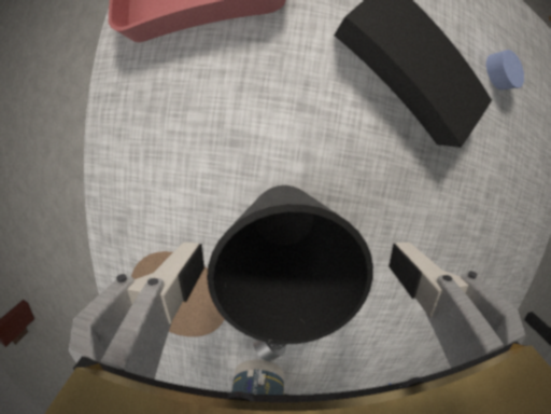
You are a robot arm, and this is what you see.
What's the distance to the cylinder at (505, 70) from the camera position in centimetres? -> 13.4 centimetres
What is the depth value of the cup at (290, 270) in centimetres? -> 17.0 centimetres
I need the actual distance from the cylinder at (505, 70) to the cup at (290, 270), not the on-screen one. Report lengths in centimetres. -> 27.1 centimetres
How far off is the spot at pixel (273, 118) from whoever took this picture in centimetres? -> 17.8 centimetres
Let me know the depth of the spot at pixel (351, 127). Report lengths in centimetres. -> 18.0 centimetres
What is the distance between the camera and the box at (418, 66) in centimetres? -> 13.2 centimetres
